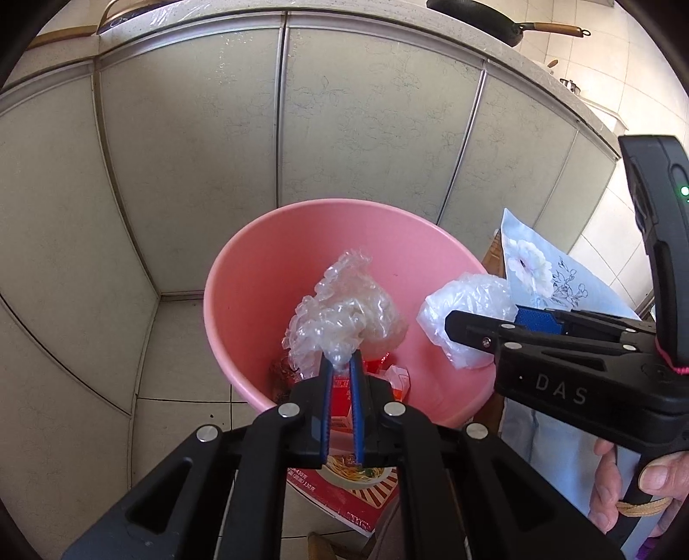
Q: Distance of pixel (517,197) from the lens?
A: Roughly 60.1 cm
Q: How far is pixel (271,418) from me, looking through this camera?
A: Roughly 7.3 cm
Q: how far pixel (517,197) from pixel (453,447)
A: Roughly 77.7 cm
